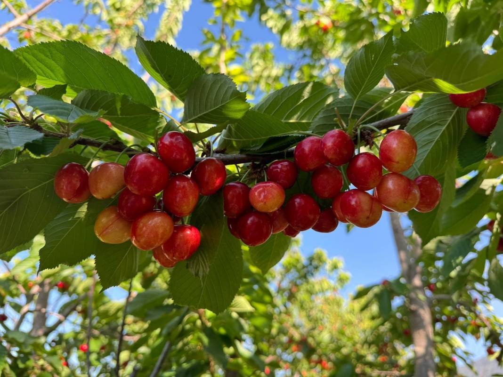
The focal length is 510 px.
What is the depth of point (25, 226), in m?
0.281
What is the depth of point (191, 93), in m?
0.286
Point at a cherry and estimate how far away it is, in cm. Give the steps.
Location: (146, 174)
Opposite edges: (124, 170), (168, 179)
Span in pixels = √((168 − 124)² + (179 − 170)²) = 45 px
True span ≈ 2.3 cm
Distance = focal length × true span / span in pixels = 510 × 2.3 / 45 = 26.1 cm
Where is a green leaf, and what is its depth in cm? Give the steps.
Location: (83, 69)
Opposite edges: (15, 50), (152, 93)
Span in pixels = √((152 − 15)² + (93 − 50)²) = 144 px
True span ≈ 7.9 cm
Distance = focal length × true span / span in pixels = 510 × 7.9 / 144 = 28.0 cm
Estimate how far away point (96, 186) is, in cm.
26.8
